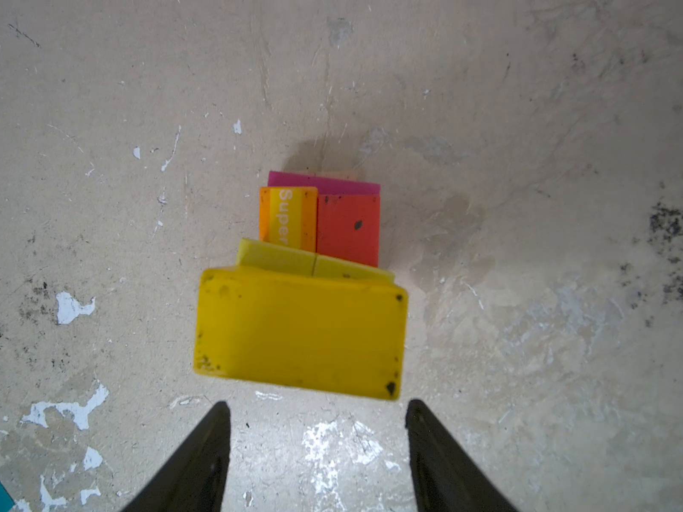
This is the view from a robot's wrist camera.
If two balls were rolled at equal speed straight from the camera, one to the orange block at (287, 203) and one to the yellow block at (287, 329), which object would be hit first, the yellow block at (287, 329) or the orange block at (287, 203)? the yellow block
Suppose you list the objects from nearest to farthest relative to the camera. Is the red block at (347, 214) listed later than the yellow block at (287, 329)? yes
